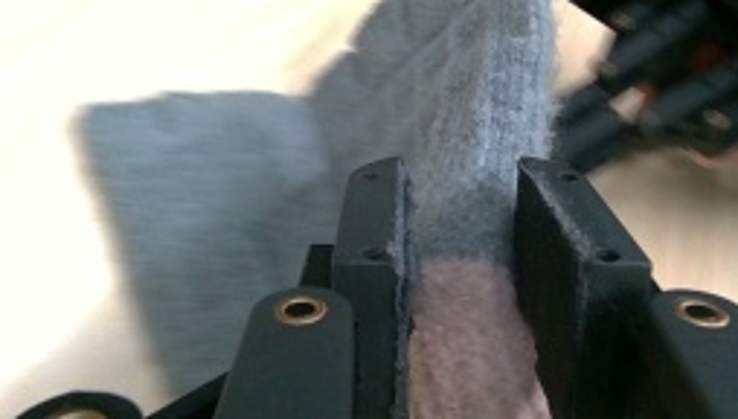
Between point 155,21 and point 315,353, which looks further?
point 155,21

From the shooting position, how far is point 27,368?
0.522 ft

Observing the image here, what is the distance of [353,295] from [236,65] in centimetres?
18.6

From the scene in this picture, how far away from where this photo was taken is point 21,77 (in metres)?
0.206

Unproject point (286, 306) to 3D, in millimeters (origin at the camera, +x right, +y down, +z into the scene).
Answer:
(-9, 11, 73)

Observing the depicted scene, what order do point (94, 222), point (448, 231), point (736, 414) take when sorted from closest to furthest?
point (736, 414) < point (448, 231) < point (94, 222)

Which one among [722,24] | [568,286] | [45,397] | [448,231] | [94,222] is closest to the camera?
[568,286]

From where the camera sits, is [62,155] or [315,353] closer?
[315,353]

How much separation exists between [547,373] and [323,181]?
14.8cm

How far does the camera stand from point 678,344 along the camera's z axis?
0.063 meters

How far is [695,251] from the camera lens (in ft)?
0.920

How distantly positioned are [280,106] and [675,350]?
195mm

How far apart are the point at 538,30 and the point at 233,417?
0.426 feet

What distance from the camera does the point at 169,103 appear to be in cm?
22.2

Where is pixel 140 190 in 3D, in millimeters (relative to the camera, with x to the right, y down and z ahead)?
(-70, -6, 198)

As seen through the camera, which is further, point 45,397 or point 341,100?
point 341,100

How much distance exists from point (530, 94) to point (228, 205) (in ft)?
0.350

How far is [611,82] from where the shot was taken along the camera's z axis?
236mm

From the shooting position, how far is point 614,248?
0.076 metres

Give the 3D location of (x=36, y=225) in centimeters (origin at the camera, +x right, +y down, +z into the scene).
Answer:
(-9.1, 0.4, 18.0)

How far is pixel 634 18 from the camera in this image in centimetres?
24.0

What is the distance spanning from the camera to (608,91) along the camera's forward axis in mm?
237

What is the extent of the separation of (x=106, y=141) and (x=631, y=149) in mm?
182
